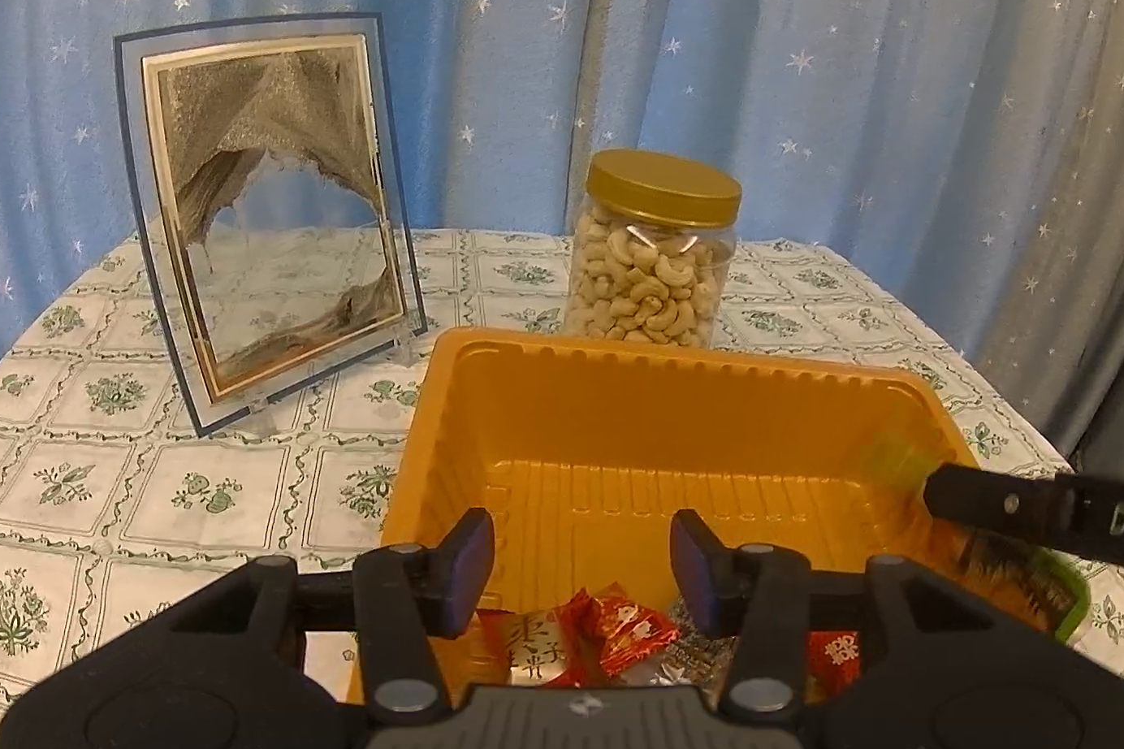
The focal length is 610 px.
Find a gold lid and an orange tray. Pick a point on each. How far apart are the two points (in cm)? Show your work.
Gold lid: at (664, 185), depth ≈ 32.4 cm
Orange tray: at (666, 389), depth ≈ 30.4 cm
Gap across the image ≈ 11.2 cm
Depth gap = 32.4 − 30.4 = 2.0 cm
Straight-line distance = √(gap across the image² + depth gap²) = √(11.2² + 2.0²) = 11.4 cm
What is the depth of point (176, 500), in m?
0.257
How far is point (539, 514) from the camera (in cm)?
29.2
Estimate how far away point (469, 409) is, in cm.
28.8
